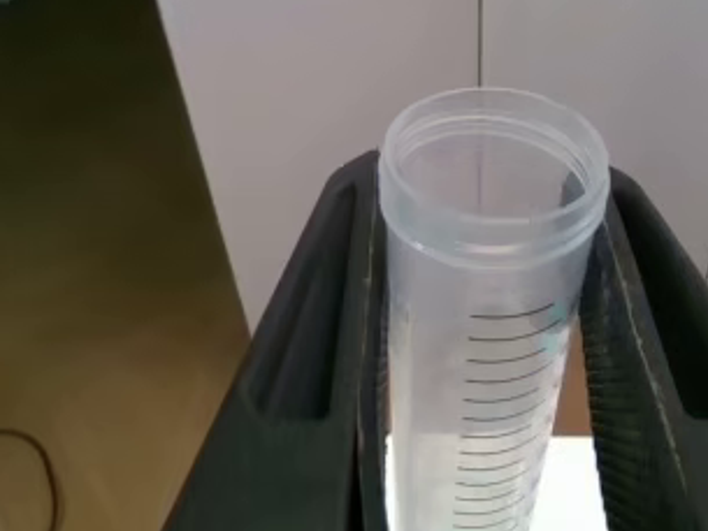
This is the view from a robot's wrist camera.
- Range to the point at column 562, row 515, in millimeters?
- Approx. 358mm.
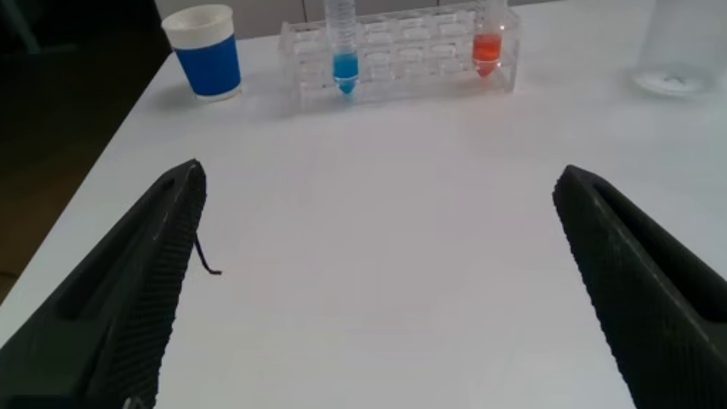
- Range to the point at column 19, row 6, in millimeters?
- Approx. 2879mm.
